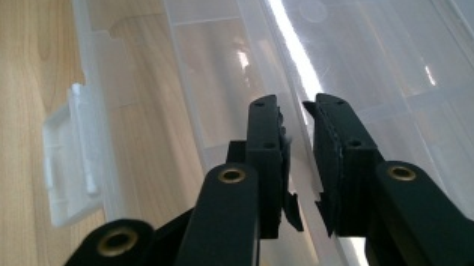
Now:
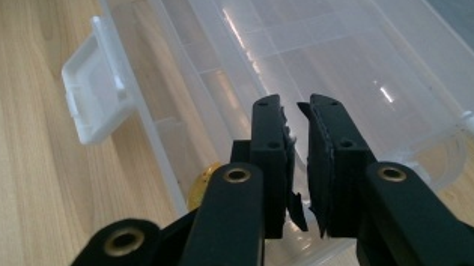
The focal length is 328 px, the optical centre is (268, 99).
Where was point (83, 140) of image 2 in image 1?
[54, 223]
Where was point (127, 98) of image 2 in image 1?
[98, 197]
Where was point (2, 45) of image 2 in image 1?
out of view
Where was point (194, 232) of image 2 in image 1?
on the gripper
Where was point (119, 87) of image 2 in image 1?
[90, 189]
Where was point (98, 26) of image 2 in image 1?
[76, 99]
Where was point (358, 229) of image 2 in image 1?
on the gripper
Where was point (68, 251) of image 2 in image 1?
out of view
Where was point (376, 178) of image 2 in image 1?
on the gripper
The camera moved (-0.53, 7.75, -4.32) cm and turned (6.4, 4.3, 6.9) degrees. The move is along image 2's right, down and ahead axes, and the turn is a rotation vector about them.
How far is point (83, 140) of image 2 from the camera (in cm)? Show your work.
Same point in image 1: (54, 223)
Lens distortion: small
Corrected for the turn = (54, 223) rotated by (-6.4, -4.3, -6.9) degrees = (24, 305)
Shift in y = 305 - 140 = 165 px
Pixels from centre = 305 - 99 = 206 px
Depth = (focal length · move down - pixels from centre · move ahead) / shift = (328 · 7.75 - 206 · (-4.32)) / 165 = (2542 - (-889.92)) / 165 = 3431.92 / 165 = 20.8 cm
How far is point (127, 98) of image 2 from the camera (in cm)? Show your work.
Same point in image 1: (98, 197)
Lens distortion: small
Corrected for the turn = (98, 197) rotated by (-6.4, -4.3, -6.9) degrees = (73, 267)
Shift in y = 267 - 98 = 169 px
Pixels from centre = 267 - 99 = 168 px
Depth = (focal length · move down - pixels from centre · move ahead) / shift = (328 · 7.75 - 168 · (-4.32)) / 169 = (2542 - (-725.76)) / 169 = 3267.76 / 169 = 19.3 cm
